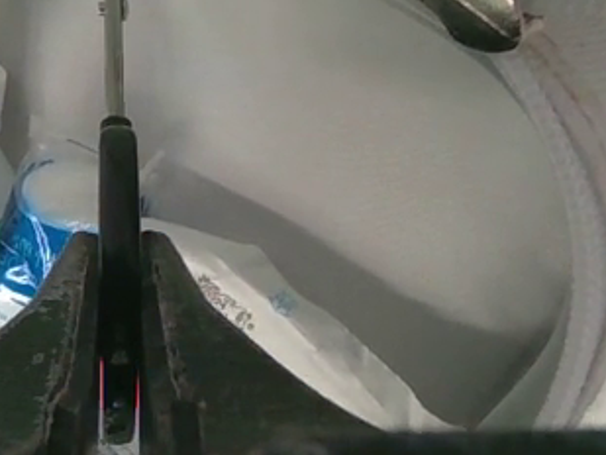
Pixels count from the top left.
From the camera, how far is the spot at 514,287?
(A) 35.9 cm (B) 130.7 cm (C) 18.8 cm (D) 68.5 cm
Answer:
C
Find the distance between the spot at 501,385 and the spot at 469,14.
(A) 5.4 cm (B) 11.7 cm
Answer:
B
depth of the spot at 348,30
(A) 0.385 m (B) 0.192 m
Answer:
B
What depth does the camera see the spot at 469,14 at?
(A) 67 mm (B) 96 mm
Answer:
B
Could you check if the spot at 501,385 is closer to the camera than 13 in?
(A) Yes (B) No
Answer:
A
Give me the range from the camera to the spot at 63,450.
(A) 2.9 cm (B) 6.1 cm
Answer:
B
